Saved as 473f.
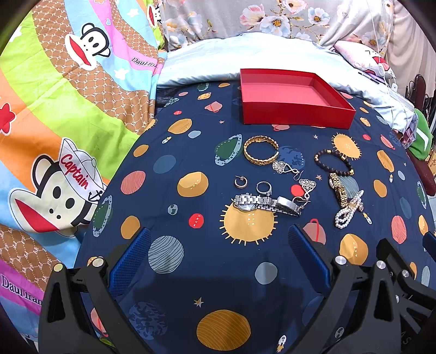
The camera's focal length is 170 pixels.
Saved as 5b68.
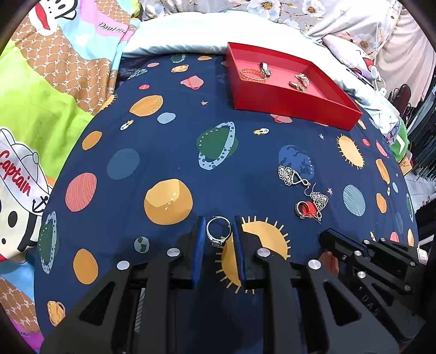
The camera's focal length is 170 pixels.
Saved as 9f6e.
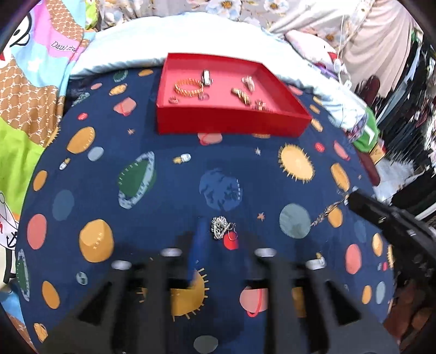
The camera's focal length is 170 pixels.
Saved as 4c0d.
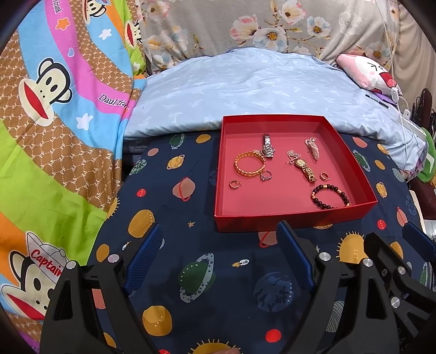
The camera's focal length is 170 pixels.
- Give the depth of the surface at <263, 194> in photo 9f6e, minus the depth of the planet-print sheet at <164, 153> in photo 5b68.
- 0.027 metres
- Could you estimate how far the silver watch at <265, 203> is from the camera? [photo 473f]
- approximately 0.202 metres
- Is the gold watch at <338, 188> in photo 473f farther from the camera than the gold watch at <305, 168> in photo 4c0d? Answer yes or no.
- no
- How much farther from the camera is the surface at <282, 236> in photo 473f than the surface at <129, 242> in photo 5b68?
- 0.052 metres
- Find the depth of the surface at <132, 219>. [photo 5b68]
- approximately 0.136 metres
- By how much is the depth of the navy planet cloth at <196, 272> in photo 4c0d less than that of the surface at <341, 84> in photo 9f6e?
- 0.352 metres
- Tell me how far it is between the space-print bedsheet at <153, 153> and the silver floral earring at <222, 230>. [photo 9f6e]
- approximately 0.128 metres
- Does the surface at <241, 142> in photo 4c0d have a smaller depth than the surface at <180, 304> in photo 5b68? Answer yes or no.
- no
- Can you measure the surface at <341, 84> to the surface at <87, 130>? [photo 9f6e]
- approximately 0.947 metres
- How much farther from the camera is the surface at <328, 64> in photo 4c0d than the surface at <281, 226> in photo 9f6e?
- 0.550 metres
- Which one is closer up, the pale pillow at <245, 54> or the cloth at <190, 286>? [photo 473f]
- the cloth
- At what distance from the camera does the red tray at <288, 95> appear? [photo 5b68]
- approximately 0.200 metres
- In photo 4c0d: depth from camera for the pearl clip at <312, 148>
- approximately 0.306 metres
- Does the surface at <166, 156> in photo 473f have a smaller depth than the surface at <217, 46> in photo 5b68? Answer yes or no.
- yes
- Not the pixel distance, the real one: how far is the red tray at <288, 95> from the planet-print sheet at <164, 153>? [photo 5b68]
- approximately 0.183 metres
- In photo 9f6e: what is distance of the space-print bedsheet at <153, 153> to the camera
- approximately 0.203 metres
